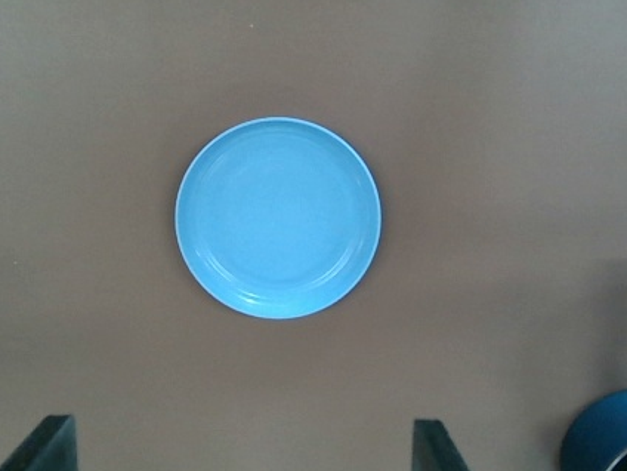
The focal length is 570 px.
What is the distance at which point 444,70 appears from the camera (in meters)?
0.556

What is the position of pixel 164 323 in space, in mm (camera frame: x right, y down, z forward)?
(-158, 93, 602)

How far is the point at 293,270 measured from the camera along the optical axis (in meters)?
0.589

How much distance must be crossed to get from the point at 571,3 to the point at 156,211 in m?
0.451

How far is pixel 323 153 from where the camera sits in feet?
1.833

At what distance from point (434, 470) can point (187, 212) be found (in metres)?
0.465

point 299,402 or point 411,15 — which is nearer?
point 411,15

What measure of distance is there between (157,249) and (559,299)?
0.426 metres

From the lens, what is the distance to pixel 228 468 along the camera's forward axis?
645 millimetres

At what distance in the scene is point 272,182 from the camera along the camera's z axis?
56.6cm

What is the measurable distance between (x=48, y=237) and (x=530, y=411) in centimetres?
55.2

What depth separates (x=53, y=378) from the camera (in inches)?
24.00

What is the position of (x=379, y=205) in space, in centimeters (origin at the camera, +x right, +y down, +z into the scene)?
(6.4, -3.0, 56.3)

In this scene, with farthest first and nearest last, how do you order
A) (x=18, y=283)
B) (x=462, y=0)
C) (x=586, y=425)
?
(x=586, y=425) → (x=18, y=283) → (x=462, y=0)

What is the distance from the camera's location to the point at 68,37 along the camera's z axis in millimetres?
530

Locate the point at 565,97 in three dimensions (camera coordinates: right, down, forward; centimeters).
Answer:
(24.7, -13.6, 56.8)

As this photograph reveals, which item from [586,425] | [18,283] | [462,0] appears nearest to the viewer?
[462,0]

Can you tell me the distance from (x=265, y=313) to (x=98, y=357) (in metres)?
0.190

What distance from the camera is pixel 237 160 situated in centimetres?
55.7

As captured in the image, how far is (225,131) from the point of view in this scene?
0.559 m

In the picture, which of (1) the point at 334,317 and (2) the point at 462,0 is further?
(1) the point at 334,317

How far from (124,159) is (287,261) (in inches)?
7.57

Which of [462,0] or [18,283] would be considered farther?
[18,283]
